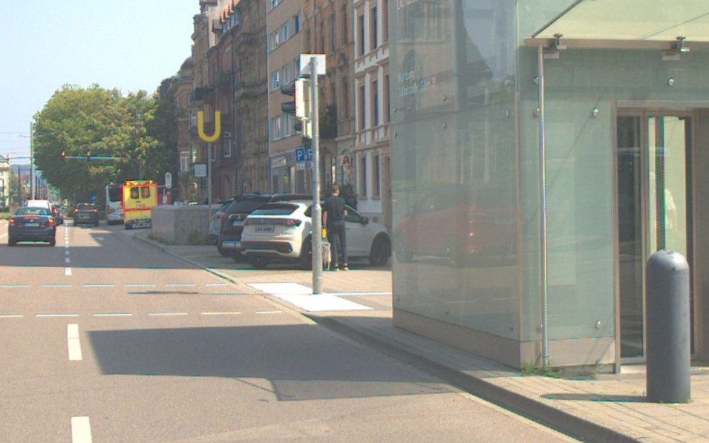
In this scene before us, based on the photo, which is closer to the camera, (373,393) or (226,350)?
(373,393)

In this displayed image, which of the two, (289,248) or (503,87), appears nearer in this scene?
(503,87)

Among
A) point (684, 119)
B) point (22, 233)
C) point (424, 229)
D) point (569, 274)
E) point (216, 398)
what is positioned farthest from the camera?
point (22, 233)

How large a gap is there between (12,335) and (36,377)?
10.9 feet

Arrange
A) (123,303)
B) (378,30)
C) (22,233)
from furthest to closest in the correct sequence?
1. (378,30)
2. (22,233)
3. (123,303)

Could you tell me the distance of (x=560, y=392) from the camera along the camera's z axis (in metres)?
8.72

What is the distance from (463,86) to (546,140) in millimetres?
1640

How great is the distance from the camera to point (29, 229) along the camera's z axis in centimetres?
4268

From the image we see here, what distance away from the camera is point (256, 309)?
16.2 metres

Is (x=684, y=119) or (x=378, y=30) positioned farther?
(x=378, y=30)

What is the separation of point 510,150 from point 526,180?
1.21 feet

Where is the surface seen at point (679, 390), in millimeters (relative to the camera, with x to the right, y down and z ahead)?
(2223, 1104, 8264)

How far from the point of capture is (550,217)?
379 inches

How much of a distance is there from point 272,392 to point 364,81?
51.7m

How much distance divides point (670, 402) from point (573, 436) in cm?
89

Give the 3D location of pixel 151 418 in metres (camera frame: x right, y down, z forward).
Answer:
(-1.42, 1.31, 8.38)

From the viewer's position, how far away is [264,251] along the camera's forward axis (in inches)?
1035

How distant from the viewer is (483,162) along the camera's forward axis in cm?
1052

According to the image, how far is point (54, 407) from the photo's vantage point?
8837 millimetres

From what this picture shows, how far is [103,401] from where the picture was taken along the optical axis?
355 inches

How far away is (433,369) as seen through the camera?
10529 millimetres

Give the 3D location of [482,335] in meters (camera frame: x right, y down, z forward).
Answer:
(1.14, 0.96, 10.63)

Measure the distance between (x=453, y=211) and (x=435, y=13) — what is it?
192cm
